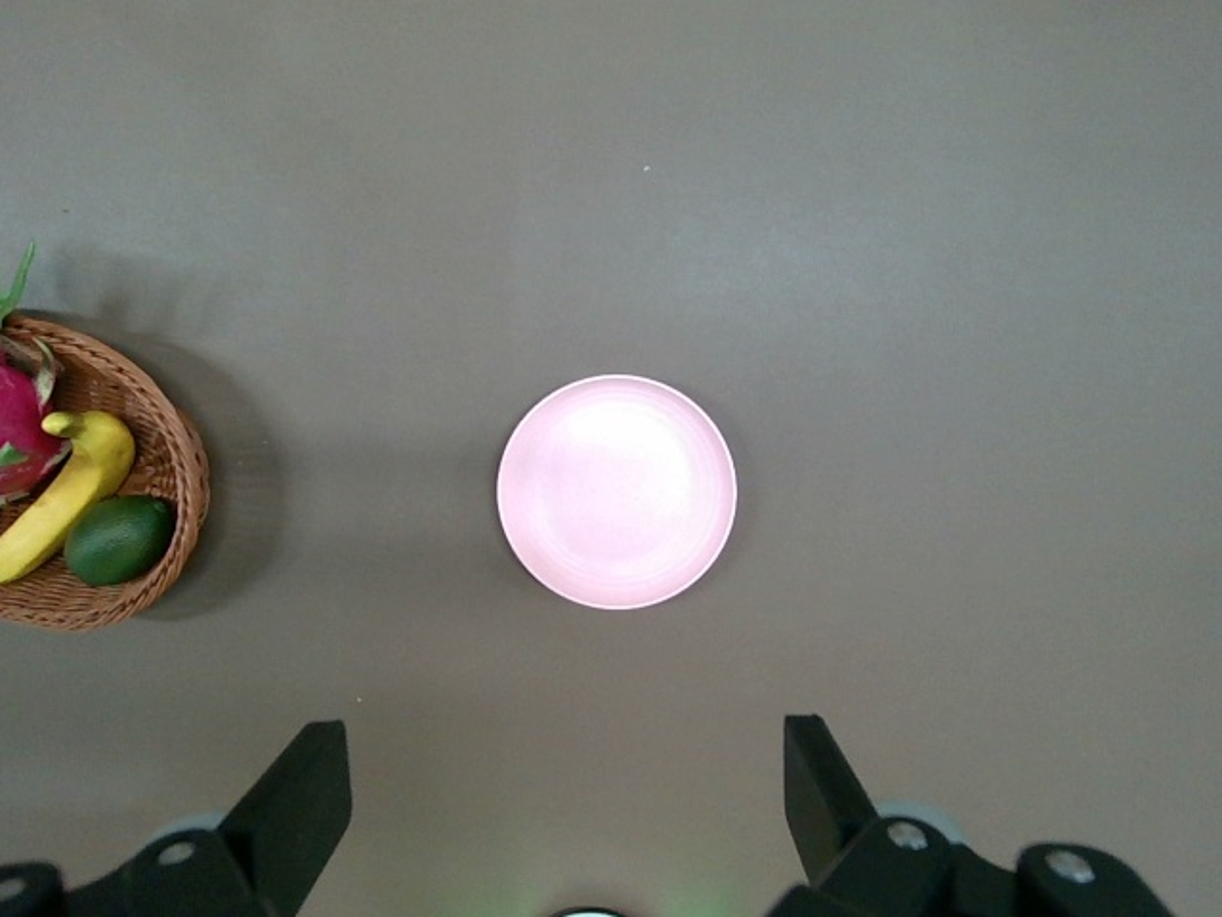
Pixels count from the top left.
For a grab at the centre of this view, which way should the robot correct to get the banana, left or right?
left
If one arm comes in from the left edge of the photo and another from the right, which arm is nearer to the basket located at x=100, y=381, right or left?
left
